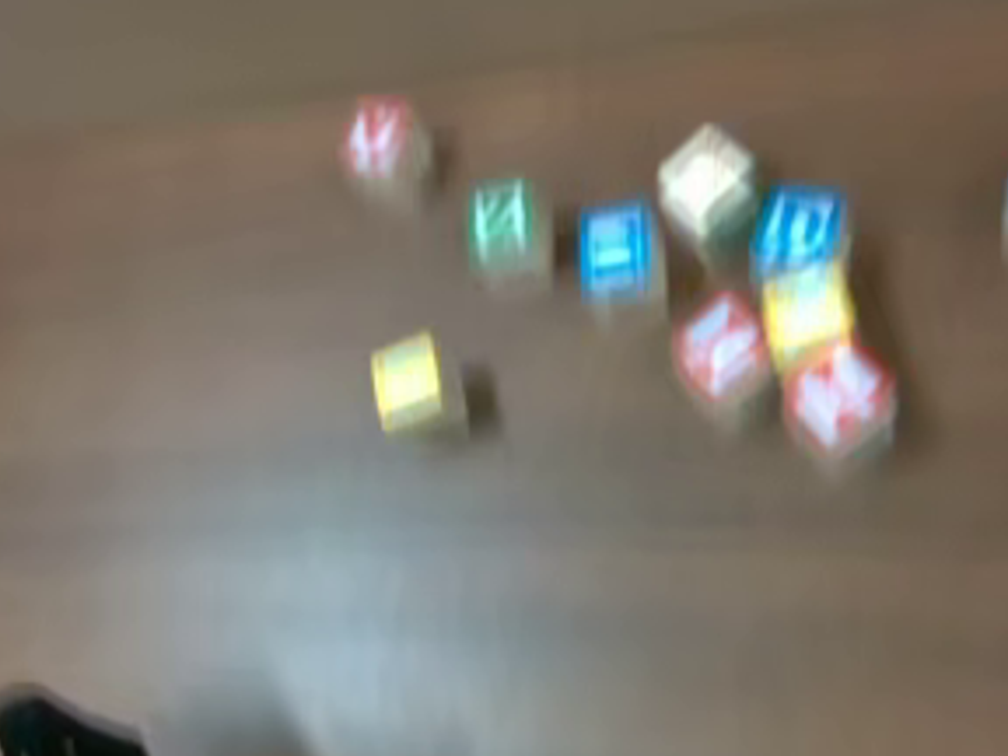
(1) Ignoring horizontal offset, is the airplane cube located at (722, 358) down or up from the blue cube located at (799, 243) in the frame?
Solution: down
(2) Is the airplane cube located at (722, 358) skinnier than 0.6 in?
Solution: no
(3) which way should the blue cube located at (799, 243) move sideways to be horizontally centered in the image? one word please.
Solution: left
